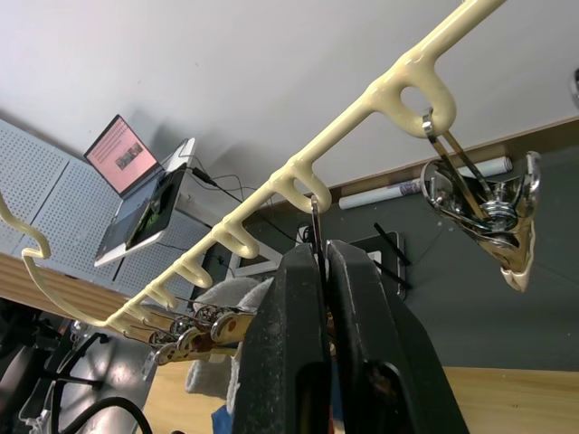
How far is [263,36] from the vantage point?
0.861 meters

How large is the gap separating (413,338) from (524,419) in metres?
0.244

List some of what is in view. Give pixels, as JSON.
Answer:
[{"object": "free clip", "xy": [488, 207]}]

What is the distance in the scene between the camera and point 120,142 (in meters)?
1.237

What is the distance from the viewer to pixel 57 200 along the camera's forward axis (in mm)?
1503

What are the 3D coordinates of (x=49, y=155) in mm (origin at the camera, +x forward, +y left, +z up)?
(1501, 1032, 251)

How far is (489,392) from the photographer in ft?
0.815

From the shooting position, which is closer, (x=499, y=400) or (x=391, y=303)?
(x=391, y=303)

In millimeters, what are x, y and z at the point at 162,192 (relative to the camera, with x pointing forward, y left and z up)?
(1102, 396, 69)

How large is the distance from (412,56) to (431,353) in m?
0.066

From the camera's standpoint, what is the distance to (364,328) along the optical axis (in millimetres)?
63

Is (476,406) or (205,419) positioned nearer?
(476,406)

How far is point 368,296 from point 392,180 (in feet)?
4.009

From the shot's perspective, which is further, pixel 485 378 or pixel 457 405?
pixel 485 378

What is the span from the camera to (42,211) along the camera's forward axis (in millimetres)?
1465

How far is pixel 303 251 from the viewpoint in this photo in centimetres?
8.9

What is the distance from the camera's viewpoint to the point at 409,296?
40.91 inches

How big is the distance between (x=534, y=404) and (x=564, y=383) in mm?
24
